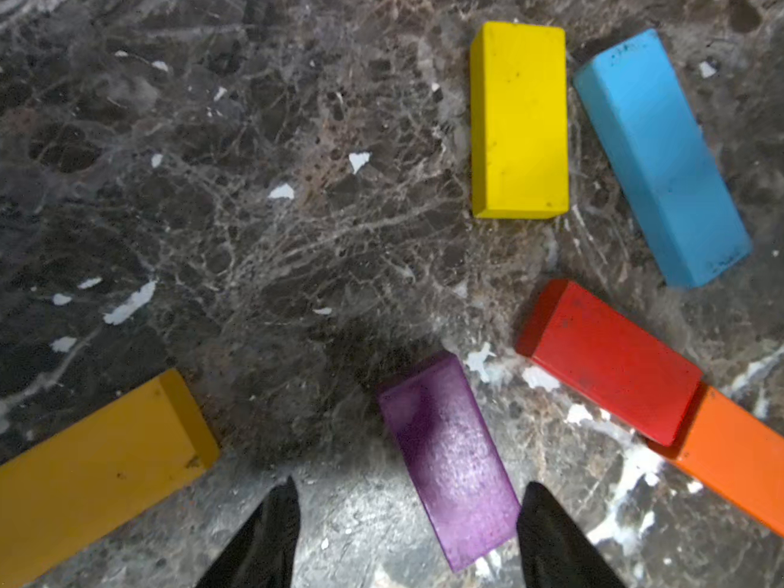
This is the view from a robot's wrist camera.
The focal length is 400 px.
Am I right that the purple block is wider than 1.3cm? Yes.
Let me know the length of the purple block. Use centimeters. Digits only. 6.1
